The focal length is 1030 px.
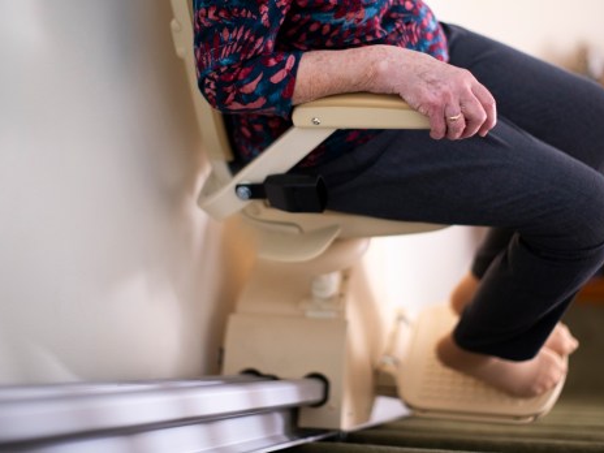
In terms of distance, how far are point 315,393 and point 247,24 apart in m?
0.71

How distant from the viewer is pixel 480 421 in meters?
2.07

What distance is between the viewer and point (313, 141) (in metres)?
1.37

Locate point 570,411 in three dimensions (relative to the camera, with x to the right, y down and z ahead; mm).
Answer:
(637, 440, 2425)

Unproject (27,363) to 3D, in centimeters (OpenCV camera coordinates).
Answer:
(-33, 16, 123)

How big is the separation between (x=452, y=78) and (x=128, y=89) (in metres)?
0.51

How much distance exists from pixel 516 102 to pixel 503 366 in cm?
53

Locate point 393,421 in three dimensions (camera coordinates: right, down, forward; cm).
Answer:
(18, 39, 204)

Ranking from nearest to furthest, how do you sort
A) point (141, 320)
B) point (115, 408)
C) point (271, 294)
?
point (115, 408), point (141, 320), point (271, 294)

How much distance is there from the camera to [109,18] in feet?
4.67

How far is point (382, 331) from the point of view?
2188 millimetres

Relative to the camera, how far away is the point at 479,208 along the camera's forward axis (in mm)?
1442

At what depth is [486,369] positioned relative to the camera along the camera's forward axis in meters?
1.90

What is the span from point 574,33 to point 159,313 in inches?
101

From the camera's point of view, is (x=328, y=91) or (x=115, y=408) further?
(x=328, y=91)

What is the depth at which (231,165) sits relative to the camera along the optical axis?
5.22ft

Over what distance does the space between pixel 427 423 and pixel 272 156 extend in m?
0.85

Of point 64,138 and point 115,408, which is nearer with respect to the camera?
point 115,408

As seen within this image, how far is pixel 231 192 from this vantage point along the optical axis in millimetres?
1521

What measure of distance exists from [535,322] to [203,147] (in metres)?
0.63

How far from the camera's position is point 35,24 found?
1237 millimetres

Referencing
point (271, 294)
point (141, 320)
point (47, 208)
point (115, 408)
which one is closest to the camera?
point (115, 408)

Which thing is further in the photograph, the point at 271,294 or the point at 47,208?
the point at 271,294
